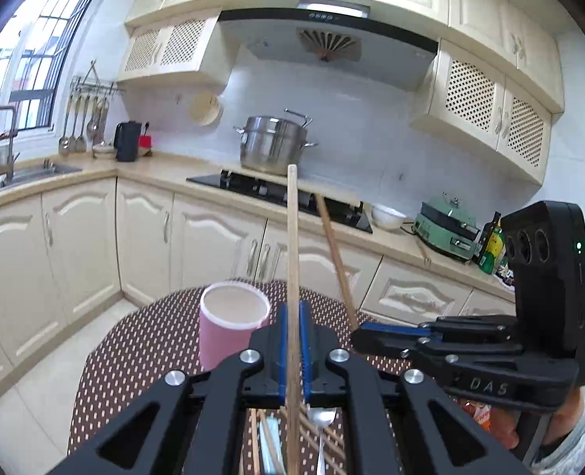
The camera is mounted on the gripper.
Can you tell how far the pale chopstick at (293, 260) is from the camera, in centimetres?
14.6 cm from the camera.
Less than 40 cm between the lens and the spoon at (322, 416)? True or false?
true
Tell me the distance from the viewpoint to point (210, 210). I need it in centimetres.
Around 84.1 cm.
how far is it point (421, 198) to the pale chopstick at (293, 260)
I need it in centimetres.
Somewhere around 124.7 cm.
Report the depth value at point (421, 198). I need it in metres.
I'd say 1.159 m.
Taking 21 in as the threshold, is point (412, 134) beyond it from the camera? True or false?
true
